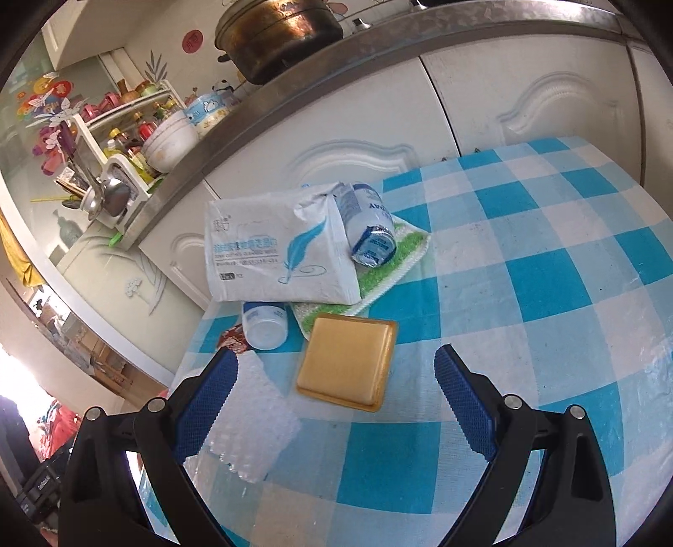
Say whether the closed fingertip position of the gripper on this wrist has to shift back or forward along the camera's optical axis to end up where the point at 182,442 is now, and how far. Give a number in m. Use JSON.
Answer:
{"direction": "back", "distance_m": 0.072}

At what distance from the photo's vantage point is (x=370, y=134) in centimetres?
32.1

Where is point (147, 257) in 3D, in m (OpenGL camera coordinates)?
(-0.635, 0.071, -0.687)

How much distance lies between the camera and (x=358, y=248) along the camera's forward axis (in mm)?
179

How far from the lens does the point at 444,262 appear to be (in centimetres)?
20.0

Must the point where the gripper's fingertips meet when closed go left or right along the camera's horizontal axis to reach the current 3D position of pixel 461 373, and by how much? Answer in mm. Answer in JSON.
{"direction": "right", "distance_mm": 45}

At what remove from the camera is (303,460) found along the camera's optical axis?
13.9 cm

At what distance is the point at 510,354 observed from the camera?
12.5 cm

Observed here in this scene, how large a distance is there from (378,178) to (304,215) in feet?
0.777

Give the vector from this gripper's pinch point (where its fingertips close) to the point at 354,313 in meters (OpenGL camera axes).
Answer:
(0.011, 0.010, -0.065)

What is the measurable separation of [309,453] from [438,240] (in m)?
0.201

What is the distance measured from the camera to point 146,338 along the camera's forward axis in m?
0.647

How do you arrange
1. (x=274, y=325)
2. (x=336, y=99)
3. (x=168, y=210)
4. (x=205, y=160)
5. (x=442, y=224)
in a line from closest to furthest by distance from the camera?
(x=274, y=325), (x=442, y=224), (x=336, y=99), (x=205, y=160), (x=168, y=210)

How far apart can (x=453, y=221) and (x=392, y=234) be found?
87 millimetres

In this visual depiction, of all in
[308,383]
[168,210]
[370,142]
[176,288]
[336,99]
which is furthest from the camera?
[176,288]

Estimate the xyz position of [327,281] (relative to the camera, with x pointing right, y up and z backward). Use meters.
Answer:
(-0.008, -0.002, -0.187)

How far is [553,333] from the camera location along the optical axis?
4.54 inches

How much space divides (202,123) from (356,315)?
594mm

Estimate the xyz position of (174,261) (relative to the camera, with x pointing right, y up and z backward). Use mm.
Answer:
(-453, 49, -614)

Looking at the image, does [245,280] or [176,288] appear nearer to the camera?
[245,280]

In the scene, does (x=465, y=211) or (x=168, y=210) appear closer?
(x=465, y=211)

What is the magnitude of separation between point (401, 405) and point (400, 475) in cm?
4.4

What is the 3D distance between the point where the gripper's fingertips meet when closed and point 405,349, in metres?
0.058

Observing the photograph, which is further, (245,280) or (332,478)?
(245,280)

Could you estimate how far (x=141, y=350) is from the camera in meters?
0.617

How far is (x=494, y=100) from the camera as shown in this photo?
237 mm

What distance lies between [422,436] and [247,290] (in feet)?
0.577
